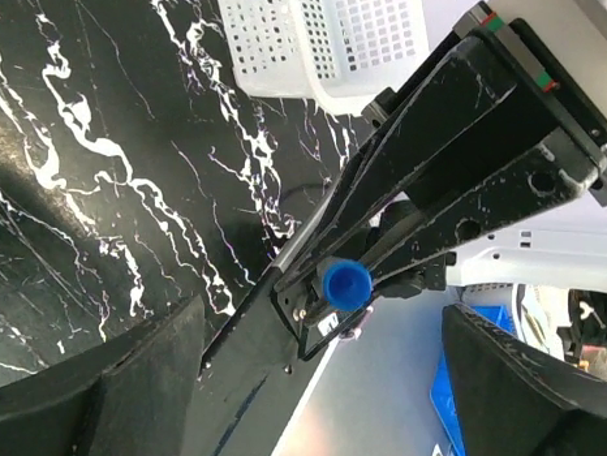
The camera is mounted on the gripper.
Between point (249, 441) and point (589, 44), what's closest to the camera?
point (589, 44)
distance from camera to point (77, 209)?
13.3 inches
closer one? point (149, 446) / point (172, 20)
point (149, 446)
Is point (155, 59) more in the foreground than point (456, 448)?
yes
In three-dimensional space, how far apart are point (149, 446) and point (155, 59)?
14.0 inches
